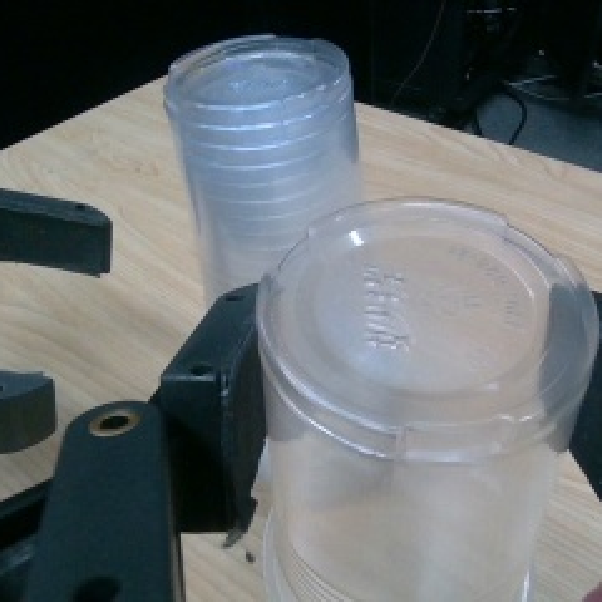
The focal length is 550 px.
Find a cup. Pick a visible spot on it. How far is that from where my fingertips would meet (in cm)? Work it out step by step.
Where the fingertips would meet: at (401, 332), depth ≈ 11.2 cm
Cup: at (427, 319), depth ≈ 7.8 cm
Forward = object depth - fingertip depth = 7.8 - 11.2 = -3.4 cm
Right of the fingertips ≈ 0.1 cm
Down from the fingertips ≈ -0.4 cm
Total distance = √(forward² + right² + down²) = √((-3.4)² + 0.1² + (-0.4)²) = 3.4 cm
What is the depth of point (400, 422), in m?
0.07
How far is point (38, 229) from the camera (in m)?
0.18
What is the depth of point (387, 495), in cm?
7.1
